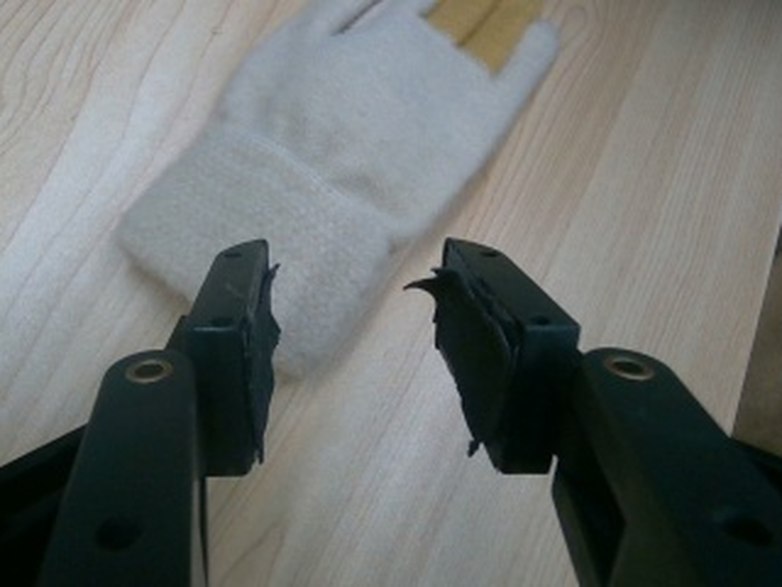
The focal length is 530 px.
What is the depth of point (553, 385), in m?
0.079
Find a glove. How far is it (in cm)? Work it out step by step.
Position in the image: (360, 118)
Edge pixels: (242, 65), (436, 217)
Size in pixels = √((436 − 242)² + (217 − 65)²) = 246 px
Real size ≈ 8.3 cm
Depth = focal length × real size ÷ size in pixels = 530 × 8.3 ÷ 246 = 17.9 cm
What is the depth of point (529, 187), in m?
0.200
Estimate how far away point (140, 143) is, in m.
0.176
